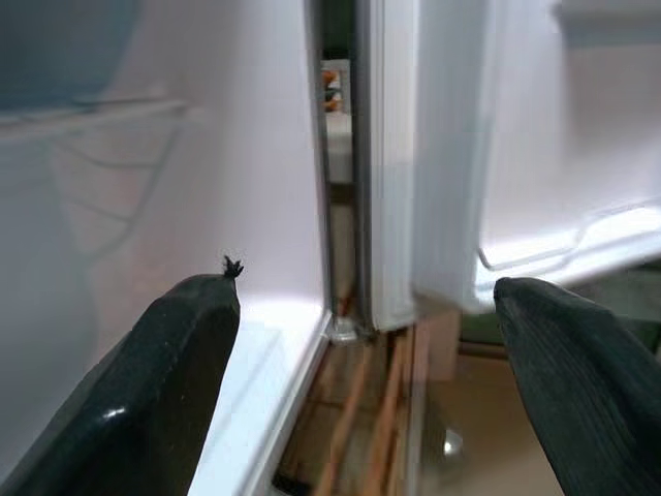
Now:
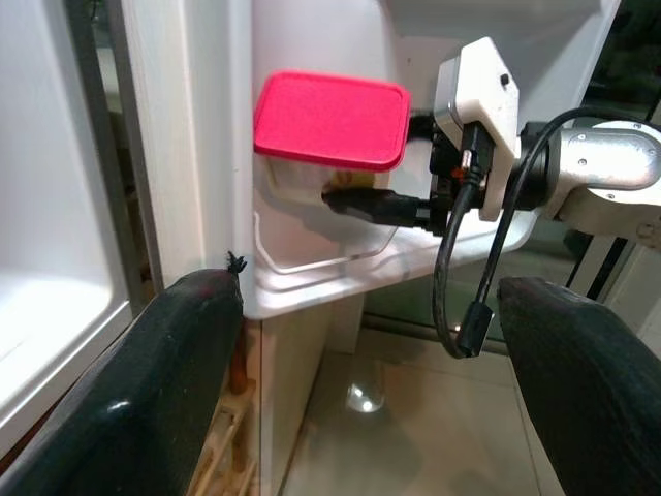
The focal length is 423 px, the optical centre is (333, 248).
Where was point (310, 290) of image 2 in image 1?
hidden
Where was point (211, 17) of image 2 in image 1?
[473, 39]
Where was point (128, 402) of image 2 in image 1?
on the gripper
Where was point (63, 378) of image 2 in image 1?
[310, 371]
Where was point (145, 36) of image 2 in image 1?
[405, 62]
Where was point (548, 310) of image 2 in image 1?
on the gripper
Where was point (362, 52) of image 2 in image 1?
[561, 65]
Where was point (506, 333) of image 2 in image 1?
on the gripper
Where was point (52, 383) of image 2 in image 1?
[306, 374]
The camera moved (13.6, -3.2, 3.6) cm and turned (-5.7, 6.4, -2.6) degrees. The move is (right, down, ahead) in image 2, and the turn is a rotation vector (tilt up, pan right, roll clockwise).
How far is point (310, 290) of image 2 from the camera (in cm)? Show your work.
In image 1: hidden, so can't triangulate
Estimated depth ~ 32.4 cm
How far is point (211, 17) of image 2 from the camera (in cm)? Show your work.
In image 1: (473, 39)
Lens distortion: small
With the camera's turn undone = (473, 39) rotated by (5.7, -6.4, 2.6) degrees = (439, -3)
Disparity in x = 439 - 211 = 228 px
Pixels from centre = 439 - 333 = 106 px
Depth = (focal length * move right - pixels from centre * move ahead) / disparity = (423 * 13.6 - 106 * 3.6) / 228 = (5752.8 - 381.6) / 228 = 5371.2 / 228 = 23.6 cm
